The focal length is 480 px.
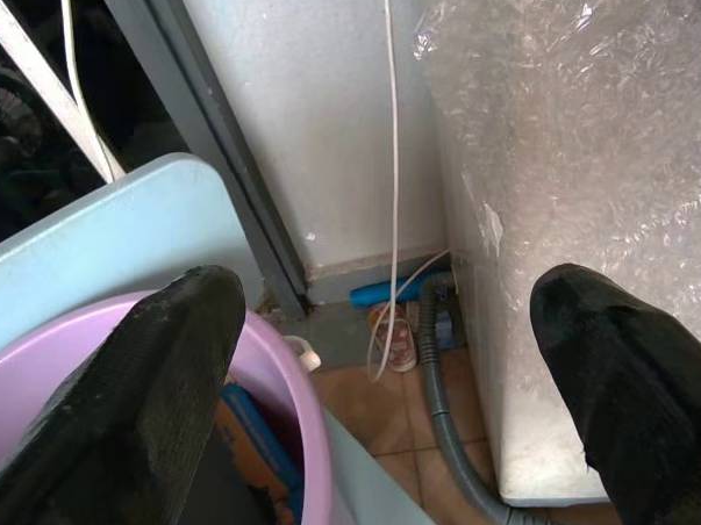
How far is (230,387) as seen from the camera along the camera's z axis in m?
0.408

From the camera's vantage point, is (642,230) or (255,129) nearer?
(642,230)

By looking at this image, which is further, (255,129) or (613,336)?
(255,129)

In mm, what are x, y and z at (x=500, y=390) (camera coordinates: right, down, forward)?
(143, 122, 447)

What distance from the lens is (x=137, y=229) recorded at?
1.398 feet

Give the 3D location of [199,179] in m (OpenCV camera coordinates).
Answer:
(-0.140, -0.077, 0.440)

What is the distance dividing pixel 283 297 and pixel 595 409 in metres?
1.002

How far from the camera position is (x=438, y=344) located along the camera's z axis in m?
0.955

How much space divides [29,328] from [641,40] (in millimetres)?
469

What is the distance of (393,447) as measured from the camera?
887 mm

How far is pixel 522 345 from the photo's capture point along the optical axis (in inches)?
13.19

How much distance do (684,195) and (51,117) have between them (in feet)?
3.588

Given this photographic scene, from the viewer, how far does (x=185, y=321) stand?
0.244 ft

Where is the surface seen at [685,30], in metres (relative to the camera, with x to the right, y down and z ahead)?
(0.125, -0.086, 0.173)

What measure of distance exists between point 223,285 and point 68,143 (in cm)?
111.1

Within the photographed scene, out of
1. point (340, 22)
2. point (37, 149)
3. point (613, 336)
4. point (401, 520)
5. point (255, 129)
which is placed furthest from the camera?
point (37, 149)

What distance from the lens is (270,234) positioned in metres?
0.954

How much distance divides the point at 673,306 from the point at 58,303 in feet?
1.501

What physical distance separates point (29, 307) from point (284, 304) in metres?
0.687

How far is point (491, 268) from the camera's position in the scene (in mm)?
328

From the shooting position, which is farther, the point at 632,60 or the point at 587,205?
the point at 587,205

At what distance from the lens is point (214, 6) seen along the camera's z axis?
2.294 feet

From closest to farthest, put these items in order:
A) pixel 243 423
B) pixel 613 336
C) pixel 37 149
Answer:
pixel 613 336 → pixel 243 423 → pixel 37 149
